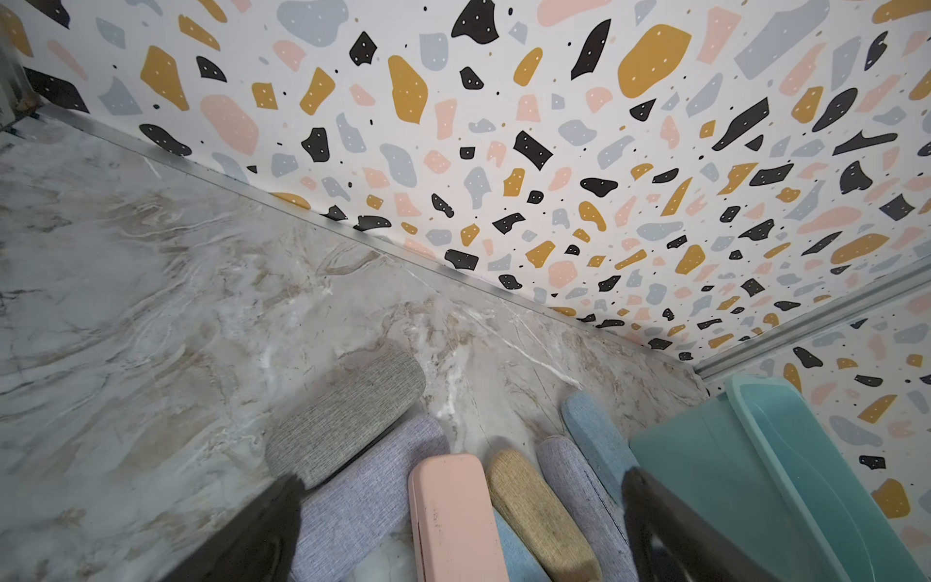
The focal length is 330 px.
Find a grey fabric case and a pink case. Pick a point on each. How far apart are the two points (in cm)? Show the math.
Grey fabric case: pixel (348, 408), depth: about 29.4 cm
Pink case: pixel (453, 513), depth: about 27.0 cm
Offset across the image: about 12.0 cm
Depth offset = 29.4 - 27.0 = 2.4 cm
Distance = sqrt(offset across the image^2 + depth offset^2) = sqrt(12.0^2 + 2.4^2) = 12.2 cm
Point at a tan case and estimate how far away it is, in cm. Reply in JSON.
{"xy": [539, 513], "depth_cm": 33.5}
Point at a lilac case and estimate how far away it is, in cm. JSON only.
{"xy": [372, 483], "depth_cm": 27.4}
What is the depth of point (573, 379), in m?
0.516
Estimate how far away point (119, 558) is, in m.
0.211
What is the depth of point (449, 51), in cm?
31.9
